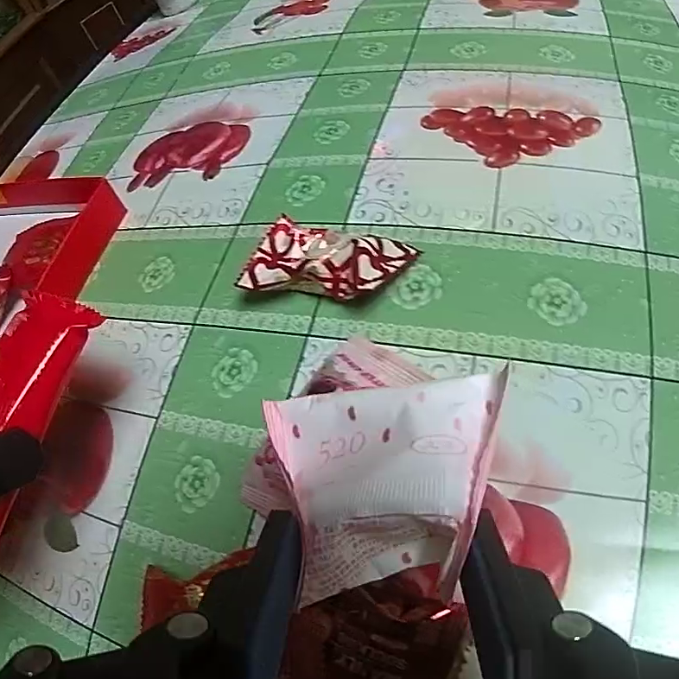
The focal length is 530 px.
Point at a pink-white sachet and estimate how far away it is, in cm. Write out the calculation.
Pixel: (384, 467)
Endpoints: (374, 388), (381, 580)
Apparent size = √((381 − 374)² + (580 − 388)²) = 192 px
Real size ≈ 4.3 cm
Distance from the camera = focal length × real size / apparent size = 530 × 4.3 / 192 = 11.9 cm
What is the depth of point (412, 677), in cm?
13.8
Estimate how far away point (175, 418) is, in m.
0.211
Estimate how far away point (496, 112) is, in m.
0.254
